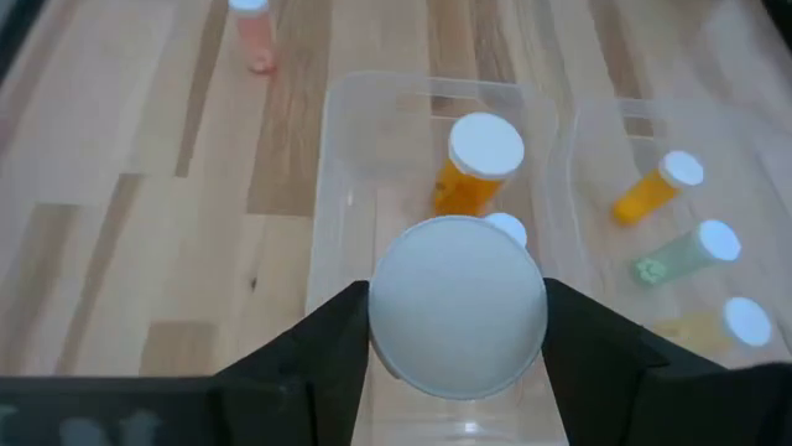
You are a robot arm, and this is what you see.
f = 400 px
(1) If a second camera were placed far out along the first camera's view direction, facing back at it, which object would it see as more distant, the orange bottle @ 485,140 or the white cap @ 458,297?
Solution: the white cap
(2) Discarding the one that sits lower in the picture, which of the white cap @ 458,297 or the orange bottle @ 485,140 is kept?
Solution: the orange bottle
